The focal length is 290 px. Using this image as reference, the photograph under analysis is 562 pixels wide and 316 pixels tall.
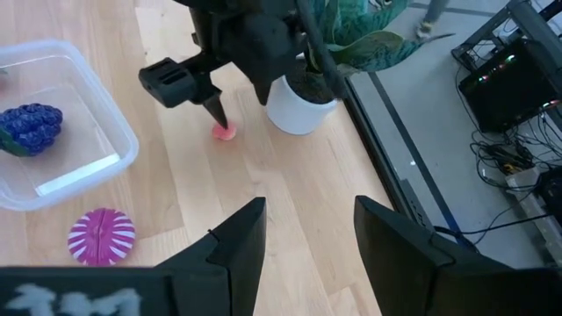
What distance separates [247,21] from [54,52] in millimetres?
238

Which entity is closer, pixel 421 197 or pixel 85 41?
pixel 85 41

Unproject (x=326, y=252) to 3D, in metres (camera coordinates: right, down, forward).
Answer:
(0.057, 0.121, 0.368)

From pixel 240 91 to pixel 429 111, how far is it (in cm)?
193.7

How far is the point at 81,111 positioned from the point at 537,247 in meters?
2.40

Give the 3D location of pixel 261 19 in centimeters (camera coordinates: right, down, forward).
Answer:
(-1.8, -11.5, 23.3)

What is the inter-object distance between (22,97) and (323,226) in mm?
391

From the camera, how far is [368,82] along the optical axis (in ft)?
6.27

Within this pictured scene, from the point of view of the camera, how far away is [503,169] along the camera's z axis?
1.92 metres

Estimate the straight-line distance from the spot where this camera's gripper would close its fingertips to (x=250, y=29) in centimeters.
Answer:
18.3

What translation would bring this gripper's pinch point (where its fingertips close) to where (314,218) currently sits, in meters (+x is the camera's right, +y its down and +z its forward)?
(0.033, 0.061, 0.274)

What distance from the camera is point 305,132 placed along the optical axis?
430mm

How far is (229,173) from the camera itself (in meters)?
0.37

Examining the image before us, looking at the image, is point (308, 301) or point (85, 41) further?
point (85, 41)

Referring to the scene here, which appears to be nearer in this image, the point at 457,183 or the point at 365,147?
the point at 365,147

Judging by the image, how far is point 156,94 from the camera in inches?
9.85

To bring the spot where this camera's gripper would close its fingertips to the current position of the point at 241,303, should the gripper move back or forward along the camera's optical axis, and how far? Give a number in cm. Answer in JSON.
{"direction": "back", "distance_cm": 3.9}

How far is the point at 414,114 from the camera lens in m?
1.93

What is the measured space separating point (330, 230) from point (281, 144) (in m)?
0.14

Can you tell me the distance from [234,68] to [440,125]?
6.340 feet

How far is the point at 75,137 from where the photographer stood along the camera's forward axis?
1.056 feet

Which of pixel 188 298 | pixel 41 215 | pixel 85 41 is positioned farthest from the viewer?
pixel 85 41

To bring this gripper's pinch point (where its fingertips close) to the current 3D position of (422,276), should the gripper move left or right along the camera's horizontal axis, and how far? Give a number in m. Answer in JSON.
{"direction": "right", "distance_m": 0.020}

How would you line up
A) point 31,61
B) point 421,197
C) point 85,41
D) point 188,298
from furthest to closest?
point 421,197
point 85,41
point 31,61
point 188,298

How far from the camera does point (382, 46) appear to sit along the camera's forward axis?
0.799ft

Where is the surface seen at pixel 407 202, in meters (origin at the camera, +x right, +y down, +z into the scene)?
(0.189, 0.064, 0.425)

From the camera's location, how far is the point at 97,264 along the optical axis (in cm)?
25.6
